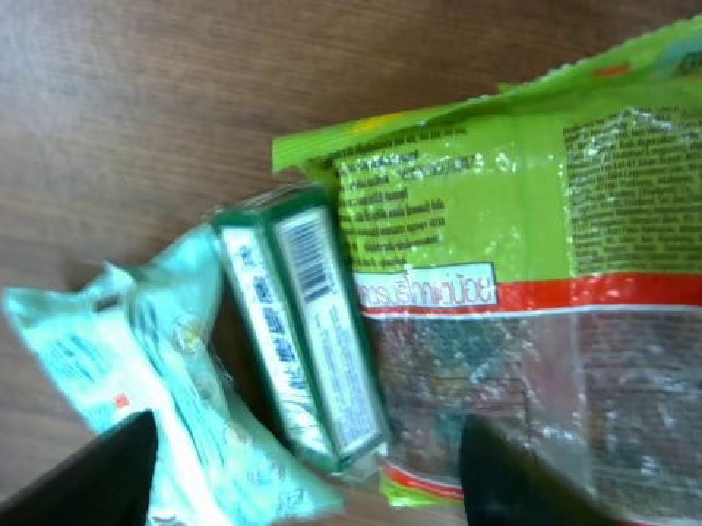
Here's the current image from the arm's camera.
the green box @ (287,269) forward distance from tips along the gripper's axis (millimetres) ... 57
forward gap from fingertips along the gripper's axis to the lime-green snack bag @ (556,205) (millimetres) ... 43
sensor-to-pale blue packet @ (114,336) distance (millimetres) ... 149
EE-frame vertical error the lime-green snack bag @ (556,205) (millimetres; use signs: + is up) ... 35
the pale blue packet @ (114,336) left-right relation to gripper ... left
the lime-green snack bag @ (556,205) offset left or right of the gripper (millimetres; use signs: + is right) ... 63
